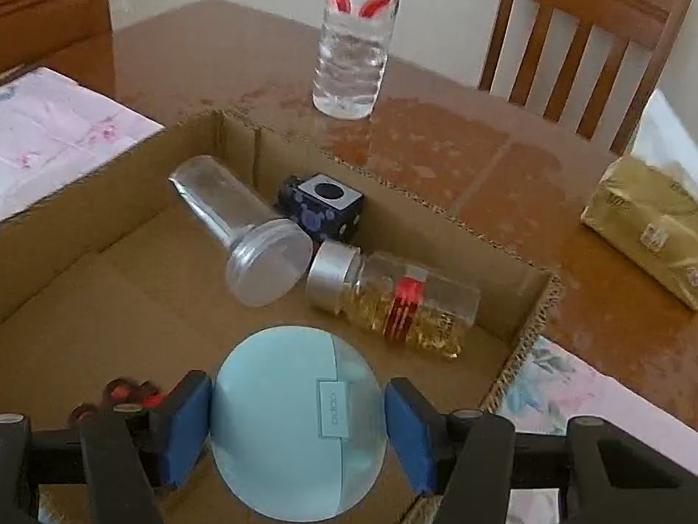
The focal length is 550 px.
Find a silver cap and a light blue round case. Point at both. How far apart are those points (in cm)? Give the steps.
Silver cap: pixel (332, 264), depth ≈ 29.8 cm
Light blue round case: pixel (300, 437), depth ≈ 12.4 cm
Offset across the image ≈ 4.3 cm
Depth offset = 29.8 − 12.4 = 17.4 cm
Total distance = √(offset across the image² + depth offset²) = √(4.3² + 17.4²) = 17.9 cm
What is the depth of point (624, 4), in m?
0.862
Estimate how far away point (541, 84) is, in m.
1.074
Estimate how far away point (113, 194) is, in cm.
32.8
